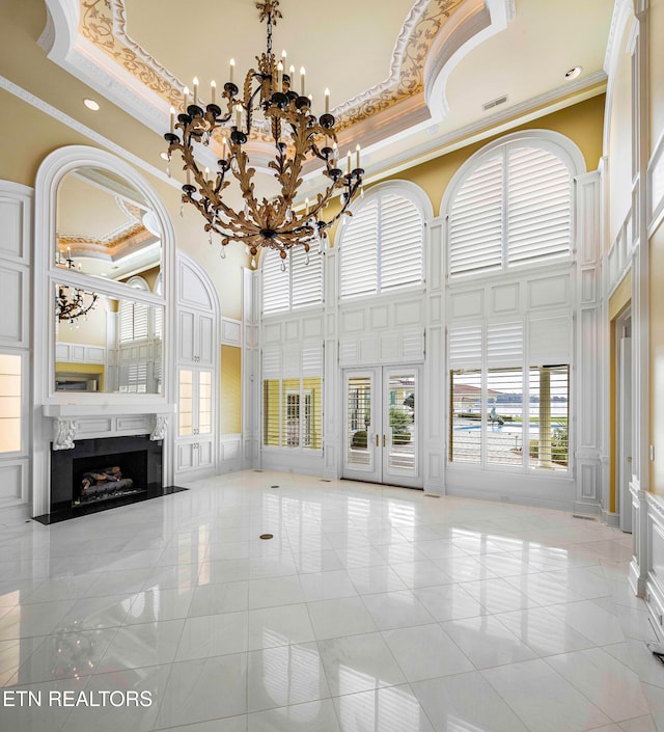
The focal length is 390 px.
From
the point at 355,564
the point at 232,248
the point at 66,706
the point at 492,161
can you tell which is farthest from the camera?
the point at 232,248

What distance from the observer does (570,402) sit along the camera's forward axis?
205 inches

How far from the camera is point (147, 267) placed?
6.30 m

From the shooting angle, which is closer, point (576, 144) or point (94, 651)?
point (94, 651)

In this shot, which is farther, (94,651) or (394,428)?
(394,428)

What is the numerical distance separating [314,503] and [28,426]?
12.4ft

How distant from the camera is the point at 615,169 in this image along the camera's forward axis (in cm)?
444

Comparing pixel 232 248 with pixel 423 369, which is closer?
pixel 423 369

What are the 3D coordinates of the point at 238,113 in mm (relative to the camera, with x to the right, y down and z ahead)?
(-820, -2202, 3404)

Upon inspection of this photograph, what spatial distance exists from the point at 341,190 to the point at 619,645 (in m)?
6.95

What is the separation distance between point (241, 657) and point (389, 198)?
6795mm

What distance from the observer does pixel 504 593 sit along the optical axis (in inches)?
119

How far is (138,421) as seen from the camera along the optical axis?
6145mm

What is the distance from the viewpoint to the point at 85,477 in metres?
5.64

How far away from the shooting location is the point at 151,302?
20.7 feet

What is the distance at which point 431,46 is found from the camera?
466 centimetres

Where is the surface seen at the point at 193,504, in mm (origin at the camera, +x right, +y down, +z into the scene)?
(-1956, 1948, 5504)

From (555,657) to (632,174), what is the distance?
3835mm

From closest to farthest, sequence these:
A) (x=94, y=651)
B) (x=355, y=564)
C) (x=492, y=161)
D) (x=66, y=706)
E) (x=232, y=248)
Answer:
(x=66, y=706) < (x=94, y=651) < (x=355, y=564) < (x=492, y=161) < (x=232, y=248)

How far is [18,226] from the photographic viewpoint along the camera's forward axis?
15.7 feet

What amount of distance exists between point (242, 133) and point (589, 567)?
4.85 metres

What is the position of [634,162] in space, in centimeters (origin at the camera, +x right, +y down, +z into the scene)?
(253, -170, 326)

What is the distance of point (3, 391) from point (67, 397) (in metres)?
0.67
